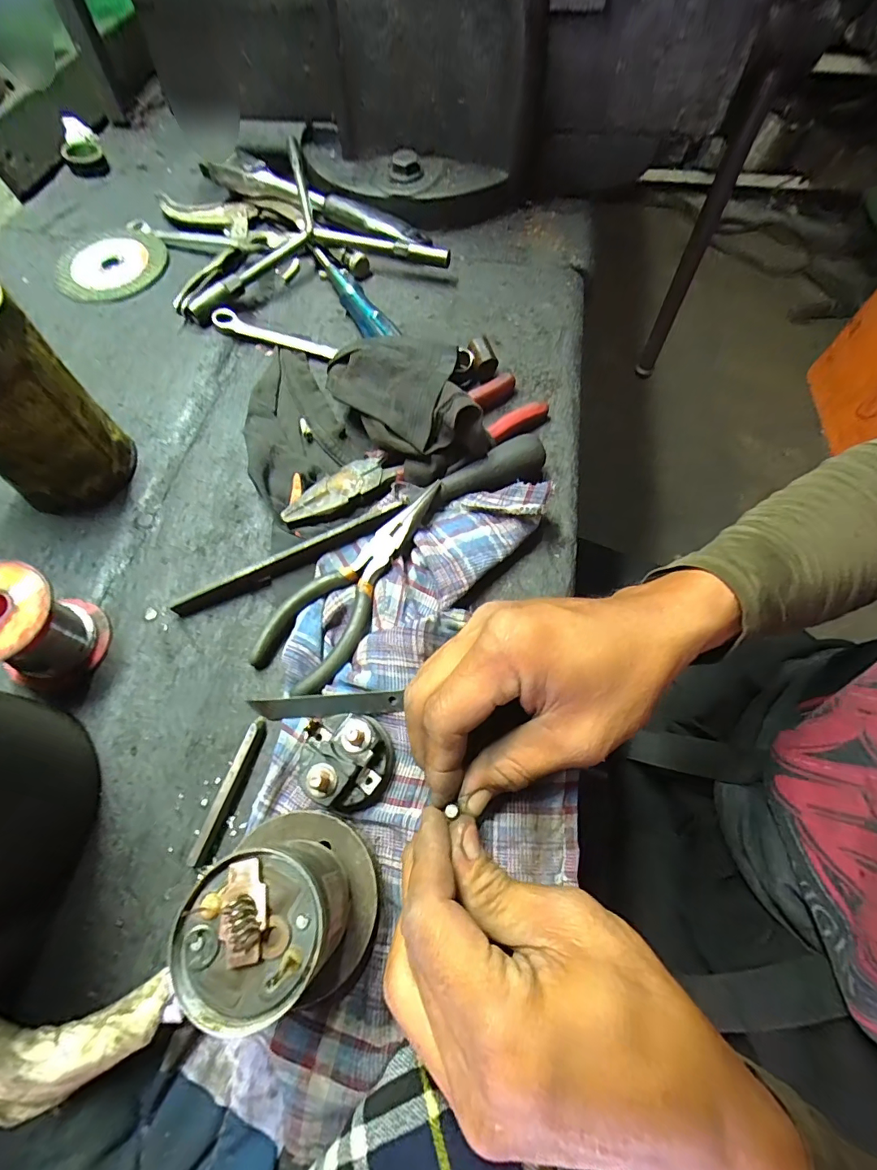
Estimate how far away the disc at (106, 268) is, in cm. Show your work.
Edge pixels: (59, 287), (167, 248)
True span ≈ 10.7 cm
Apparent span = √((167 - 59)² + (287 - 248)²) = 115 px
Focal length ≈ 460 px
Depth = focal length × true span / apparent span = 460 × 10.7 / 115 = 42.8 cm
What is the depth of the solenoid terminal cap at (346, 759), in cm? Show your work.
Edge pixels: (347, 715), (347, 815)
True span ≈ 5.0 cm
Apparent span = 815 - 715 = 100 px
Depth = focal length × true span / apparent span = 460 × 5.0 / 100 = 23.0 cm
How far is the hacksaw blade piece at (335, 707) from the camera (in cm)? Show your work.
Edge pixels: (252, 709), (404, 703)
True span ≈ 8.3 cm
Apparent span = √((404 - 252)² + (709 - 703)²) = 152 px
Depth = focal length × true span / apparent span = 460 × 8.3 / 152 = 25.1 cm
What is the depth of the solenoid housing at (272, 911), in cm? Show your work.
Edge pixels: (272, 818), (272, 1025)
True span ≈ 8.4 cm
Apparent span = 1025 - 818 = 207 px
Depth = focal length × true span / apparent span = 460 × 8.4 / 207 = 18.7 cm
